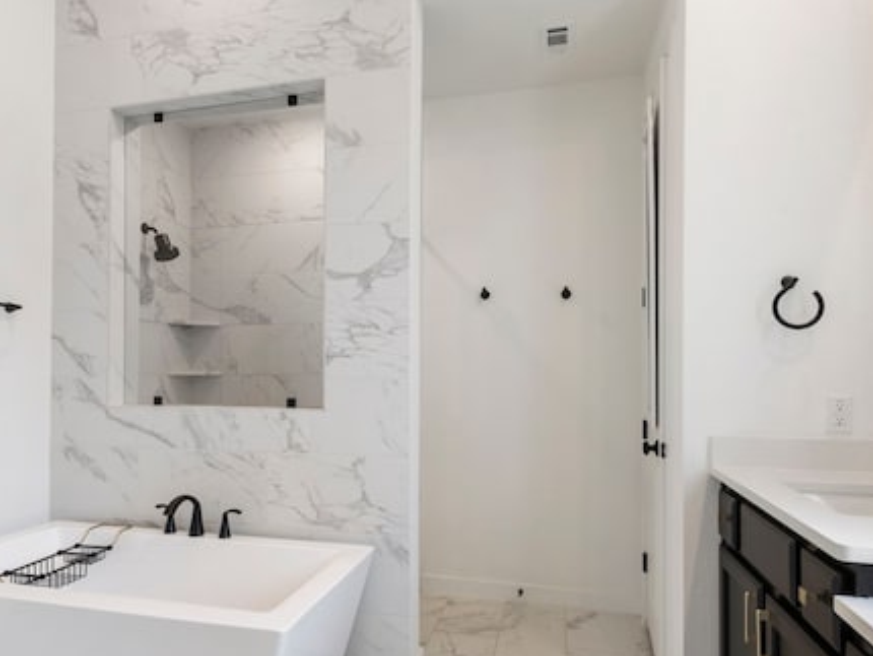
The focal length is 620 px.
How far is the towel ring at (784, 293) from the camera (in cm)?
189.1
